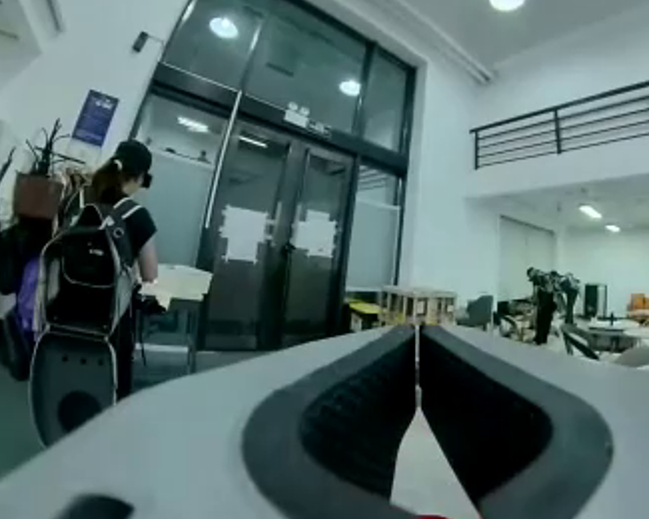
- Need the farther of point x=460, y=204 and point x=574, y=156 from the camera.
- Point x=460, y=204.
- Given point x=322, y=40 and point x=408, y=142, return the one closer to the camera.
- Point x=322, y=40.
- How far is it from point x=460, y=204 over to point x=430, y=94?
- 1.89m.
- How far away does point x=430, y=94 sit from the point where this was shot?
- 4.05m.
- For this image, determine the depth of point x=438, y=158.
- 4.19m.
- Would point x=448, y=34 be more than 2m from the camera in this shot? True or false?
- True.
